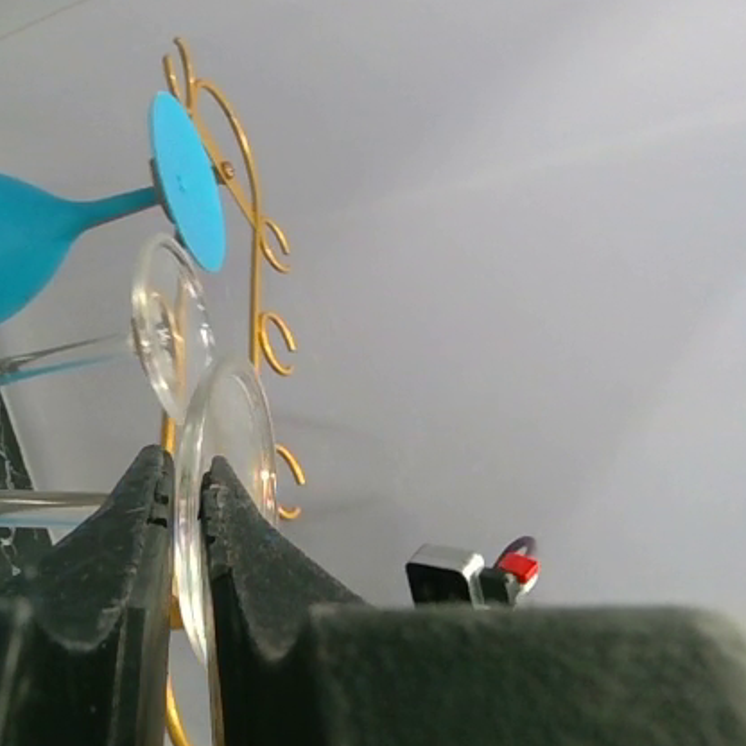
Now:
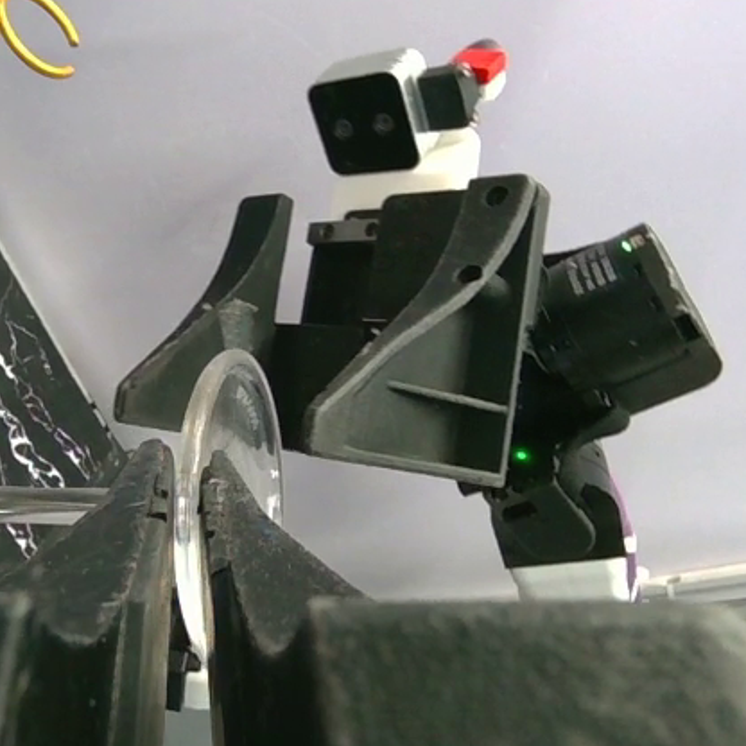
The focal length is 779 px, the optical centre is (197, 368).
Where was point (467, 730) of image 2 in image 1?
on the gripper
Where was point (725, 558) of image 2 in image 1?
out of view
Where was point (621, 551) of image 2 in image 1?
out of view
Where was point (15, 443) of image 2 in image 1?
out of view
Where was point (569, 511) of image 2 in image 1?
out of view
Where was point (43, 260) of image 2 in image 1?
hidden
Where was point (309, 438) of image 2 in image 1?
moved
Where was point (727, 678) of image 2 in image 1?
on the gripper
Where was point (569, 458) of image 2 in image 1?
out of view
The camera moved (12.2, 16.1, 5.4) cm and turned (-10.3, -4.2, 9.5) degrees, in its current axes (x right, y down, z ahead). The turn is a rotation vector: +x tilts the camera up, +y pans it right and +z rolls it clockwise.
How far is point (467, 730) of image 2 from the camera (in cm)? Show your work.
Same point in image 1: it moves with the camera, so can't triangulate
Estimated depth ≈ 3.0 cm
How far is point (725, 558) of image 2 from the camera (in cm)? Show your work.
Same point in image 1: out of view, so can't triangulate
Estimated depth ≈ 71.7 cm
